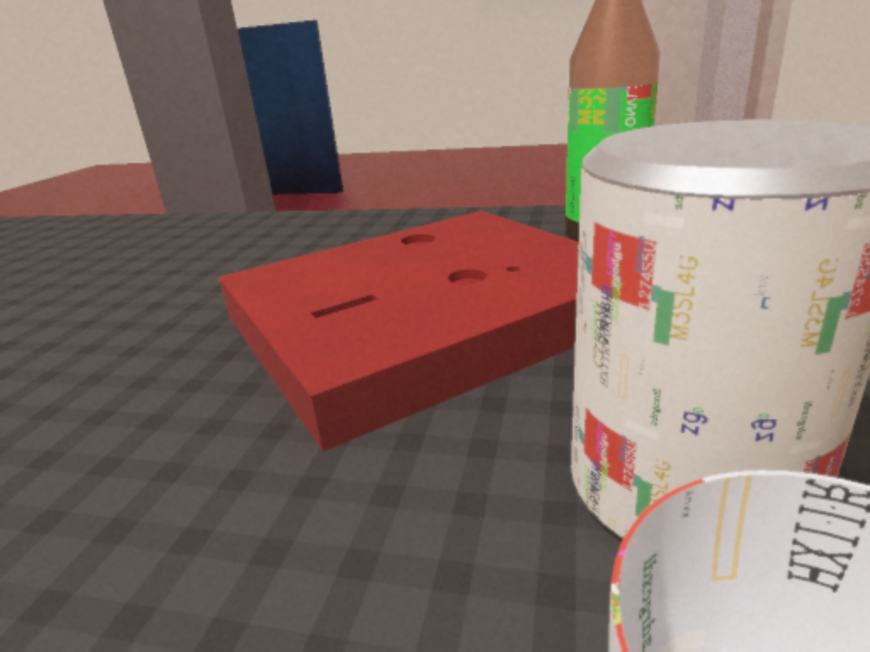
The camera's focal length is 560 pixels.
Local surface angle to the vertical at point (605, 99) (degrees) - 0 degrees
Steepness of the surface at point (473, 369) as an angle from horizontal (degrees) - 90 degrees
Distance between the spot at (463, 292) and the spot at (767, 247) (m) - 0.174 m
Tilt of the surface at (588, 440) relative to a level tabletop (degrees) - 90 degrees
